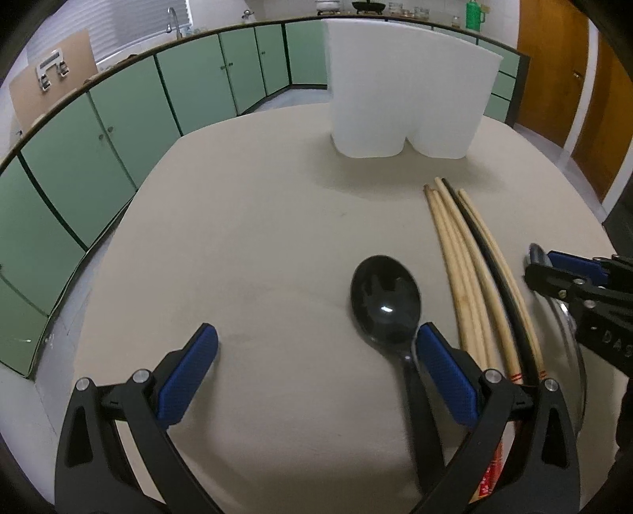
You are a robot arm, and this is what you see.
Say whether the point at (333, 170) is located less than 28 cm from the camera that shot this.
yep
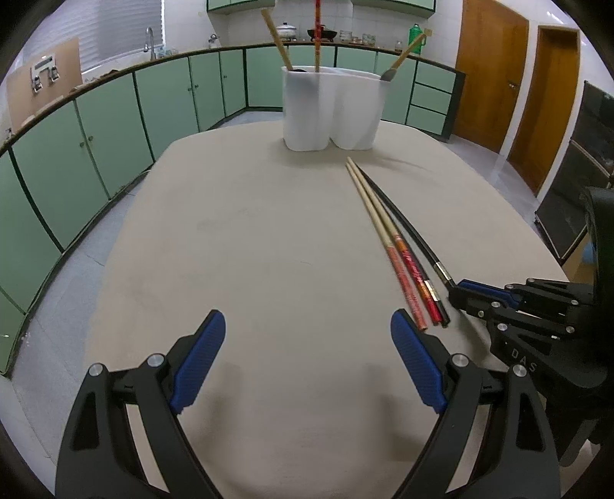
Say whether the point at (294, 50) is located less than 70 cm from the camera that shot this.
nope
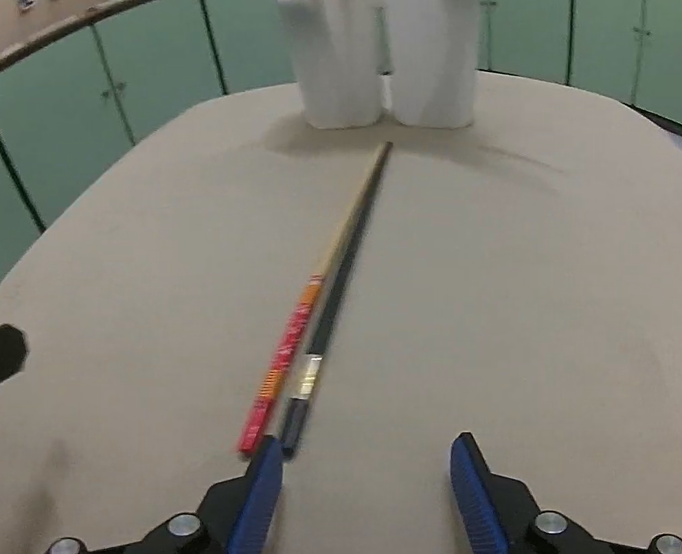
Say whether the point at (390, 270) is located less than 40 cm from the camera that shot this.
yep
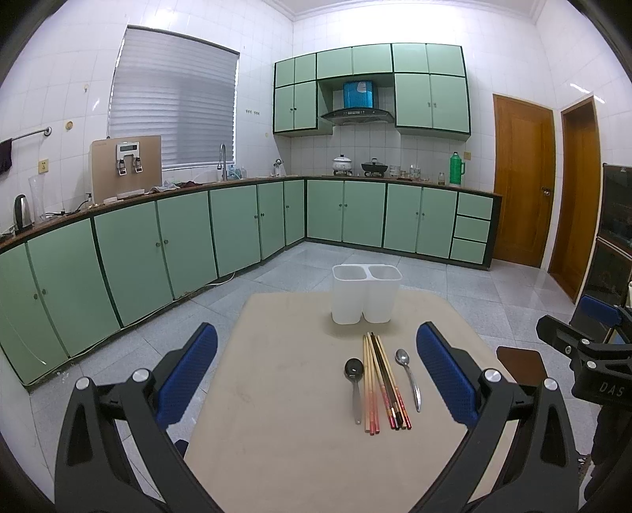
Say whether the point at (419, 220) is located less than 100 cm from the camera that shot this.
nope
